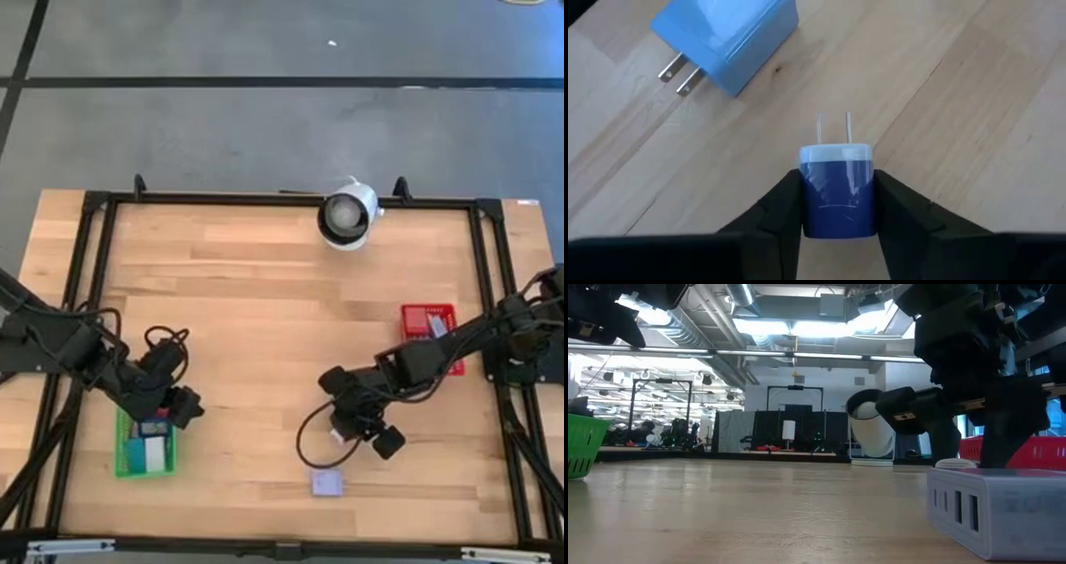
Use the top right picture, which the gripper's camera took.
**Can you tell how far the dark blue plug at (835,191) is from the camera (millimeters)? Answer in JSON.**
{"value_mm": 90}

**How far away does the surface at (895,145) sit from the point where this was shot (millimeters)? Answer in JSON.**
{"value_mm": 122}

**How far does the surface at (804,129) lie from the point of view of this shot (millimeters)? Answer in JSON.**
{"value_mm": 126}

